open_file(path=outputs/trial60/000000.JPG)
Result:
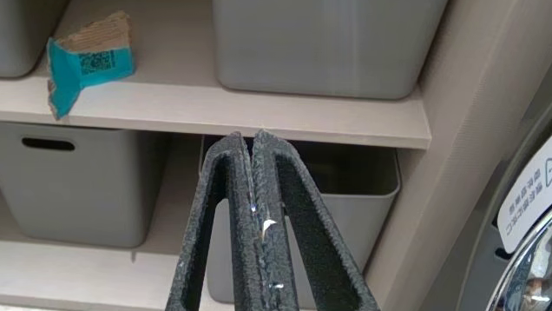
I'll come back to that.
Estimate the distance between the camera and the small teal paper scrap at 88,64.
64.1 centimeters

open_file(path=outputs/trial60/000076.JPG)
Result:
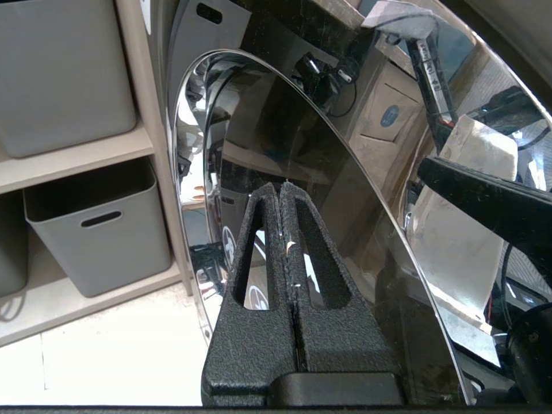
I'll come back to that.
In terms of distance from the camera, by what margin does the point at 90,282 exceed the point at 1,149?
20.1 centimeters

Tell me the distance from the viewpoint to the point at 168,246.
92.1 centimeters

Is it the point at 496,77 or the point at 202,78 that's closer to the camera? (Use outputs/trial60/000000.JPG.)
The point at 496,77

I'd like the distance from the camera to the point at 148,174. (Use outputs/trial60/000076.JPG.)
79.4 centimeters

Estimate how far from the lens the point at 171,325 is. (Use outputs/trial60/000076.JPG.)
88.1 centimeters

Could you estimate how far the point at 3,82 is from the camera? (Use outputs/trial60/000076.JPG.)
52.1 centimeters

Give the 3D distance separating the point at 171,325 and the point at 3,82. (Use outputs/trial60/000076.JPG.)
61.6 centimeters

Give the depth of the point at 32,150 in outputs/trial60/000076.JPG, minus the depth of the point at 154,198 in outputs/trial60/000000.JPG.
-37.9 centimeters

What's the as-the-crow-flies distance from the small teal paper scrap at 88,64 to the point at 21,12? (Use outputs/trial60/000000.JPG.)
9.5 centimeters

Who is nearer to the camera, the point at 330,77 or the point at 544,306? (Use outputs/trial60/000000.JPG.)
The point at 544,306

